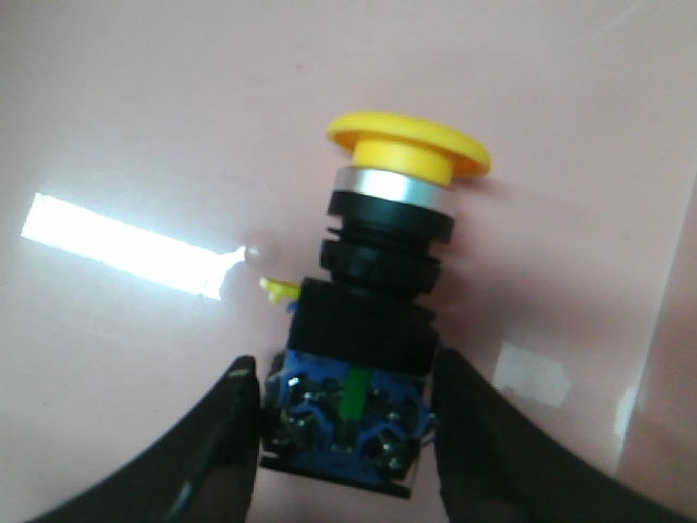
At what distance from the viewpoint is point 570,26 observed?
6.22 inches

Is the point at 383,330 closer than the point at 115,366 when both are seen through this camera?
Yes

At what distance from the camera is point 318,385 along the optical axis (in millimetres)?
110

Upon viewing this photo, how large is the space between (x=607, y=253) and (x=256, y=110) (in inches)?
4.18

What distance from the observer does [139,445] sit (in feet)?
0.446

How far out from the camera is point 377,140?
11.6 centimetres

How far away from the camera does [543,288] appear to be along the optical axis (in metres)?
0.151

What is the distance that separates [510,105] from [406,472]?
103 millimetres

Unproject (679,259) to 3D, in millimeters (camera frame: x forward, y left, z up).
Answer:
(140, -87, -3)

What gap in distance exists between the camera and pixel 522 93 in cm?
15.5

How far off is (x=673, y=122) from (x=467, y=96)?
61 mm

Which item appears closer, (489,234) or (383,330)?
(383,330)

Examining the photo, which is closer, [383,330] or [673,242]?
[383,330]

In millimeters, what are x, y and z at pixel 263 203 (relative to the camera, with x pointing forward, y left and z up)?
(144, 22, 12)

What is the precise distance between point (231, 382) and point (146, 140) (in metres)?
0.076

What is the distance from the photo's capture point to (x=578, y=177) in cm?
15.4

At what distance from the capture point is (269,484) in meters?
0.140

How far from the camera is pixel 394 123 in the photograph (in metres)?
0.111

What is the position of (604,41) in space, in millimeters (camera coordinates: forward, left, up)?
(159, -76, 61)

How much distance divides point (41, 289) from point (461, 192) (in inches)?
4.44

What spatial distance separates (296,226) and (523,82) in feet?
0.254
